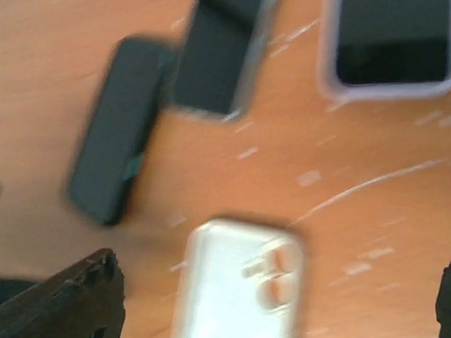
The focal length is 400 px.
In which horizontal direction in the image should the gripper be moved to line up with the case at <236, 301>?

left

If the gripper stays put, must the black phone at <230, 17> move to the right to align with it?

Yes

in the picture, is the black phone at <230, 17> down or up relative to the case at <236, 301>?

up

Does a forward move of 0.3 m leave the gripper's fingertips short of the black phone at <230, 17>?

No

